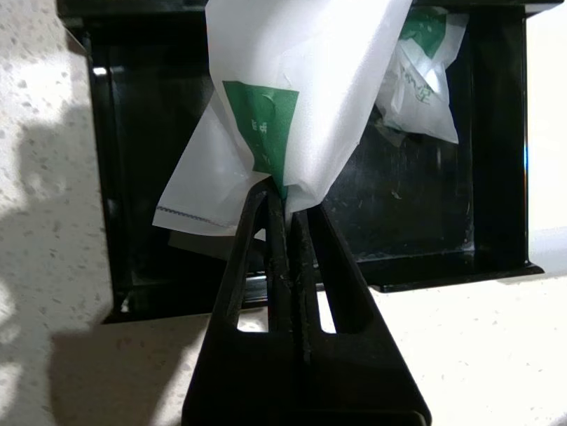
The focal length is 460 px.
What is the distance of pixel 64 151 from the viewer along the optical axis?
0.761 ft

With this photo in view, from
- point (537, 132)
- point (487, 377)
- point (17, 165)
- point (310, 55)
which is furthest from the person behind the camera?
point (537, 132)

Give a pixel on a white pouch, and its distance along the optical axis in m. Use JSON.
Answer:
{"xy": [298, 76], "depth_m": 0.116}

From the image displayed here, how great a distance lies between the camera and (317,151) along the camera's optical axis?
0.386 feet

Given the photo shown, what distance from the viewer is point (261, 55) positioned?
0.117 metres

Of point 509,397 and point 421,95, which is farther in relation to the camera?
point 509,397

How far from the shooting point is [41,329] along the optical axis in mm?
235

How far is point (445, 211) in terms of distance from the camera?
26.6cm

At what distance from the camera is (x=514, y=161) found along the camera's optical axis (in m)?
0.241

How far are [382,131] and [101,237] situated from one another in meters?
0.163

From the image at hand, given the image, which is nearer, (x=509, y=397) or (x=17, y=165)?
(x=17, y=165)

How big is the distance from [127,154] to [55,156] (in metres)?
0.039

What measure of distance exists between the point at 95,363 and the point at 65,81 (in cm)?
15.3

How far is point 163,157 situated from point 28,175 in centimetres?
7.2

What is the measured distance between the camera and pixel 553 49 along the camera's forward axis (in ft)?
1.542

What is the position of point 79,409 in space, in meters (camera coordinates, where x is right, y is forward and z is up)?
(-0.113, 0.242, -0.109)

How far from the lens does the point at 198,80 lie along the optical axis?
23.6 centimetres

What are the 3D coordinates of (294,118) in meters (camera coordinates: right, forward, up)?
(0.002, 0.117, 0.024)
